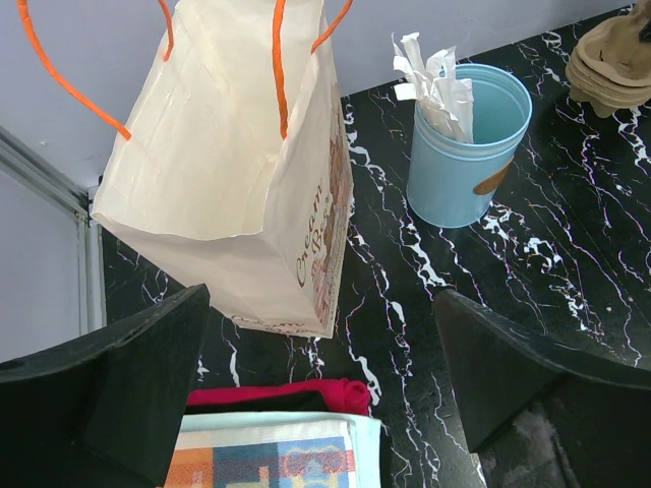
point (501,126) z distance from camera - 41.5 centimetres.
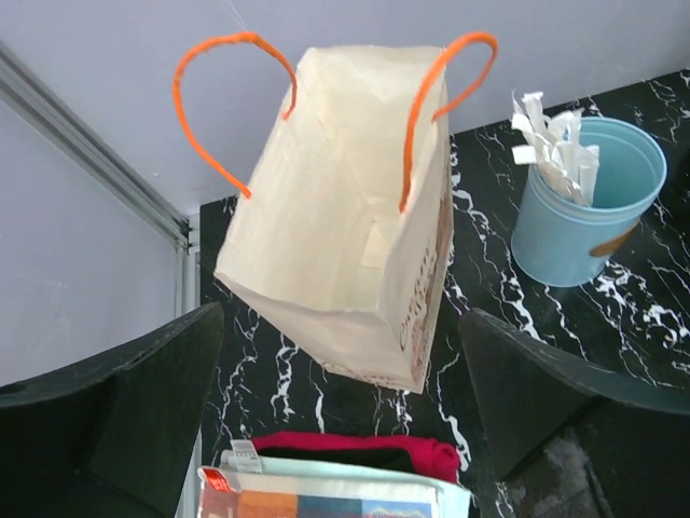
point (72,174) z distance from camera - 47.7 centimetres.
